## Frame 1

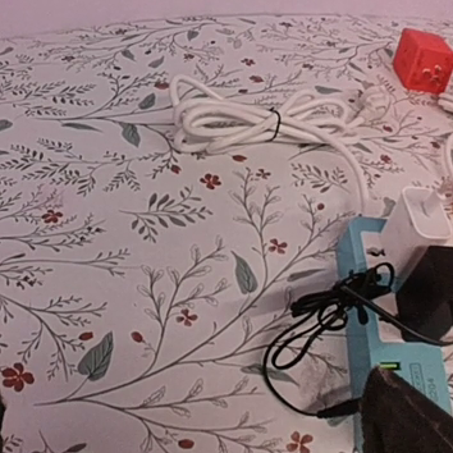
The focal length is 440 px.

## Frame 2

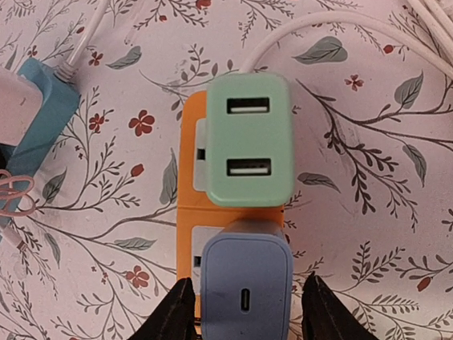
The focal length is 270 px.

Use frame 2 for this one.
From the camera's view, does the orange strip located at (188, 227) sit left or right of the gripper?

left

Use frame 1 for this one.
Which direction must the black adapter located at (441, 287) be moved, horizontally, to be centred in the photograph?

left

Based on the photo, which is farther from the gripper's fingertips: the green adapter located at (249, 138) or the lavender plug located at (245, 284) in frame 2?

the green adapter

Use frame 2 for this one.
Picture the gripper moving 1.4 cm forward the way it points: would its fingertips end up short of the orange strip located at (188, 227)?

yep

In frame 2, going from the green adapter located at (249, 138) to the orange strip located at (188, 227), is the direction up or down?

down

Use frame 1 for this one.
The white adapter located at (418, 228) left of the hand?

nope

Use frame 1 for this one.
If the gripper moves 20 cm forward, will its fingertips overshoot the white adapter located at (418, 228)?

yep

